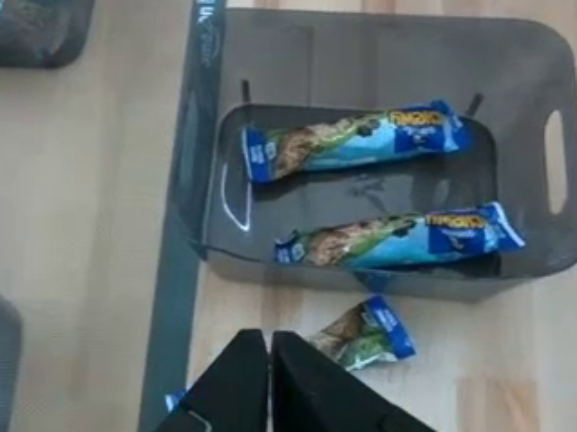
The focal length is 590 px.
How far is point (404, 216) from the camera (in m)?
0.328
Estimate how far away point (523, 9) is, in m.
0.395
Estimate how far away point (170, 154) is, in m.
0.381
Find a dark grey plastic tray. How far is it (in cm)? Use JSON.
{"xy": [313, 67], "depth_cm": 37.2}
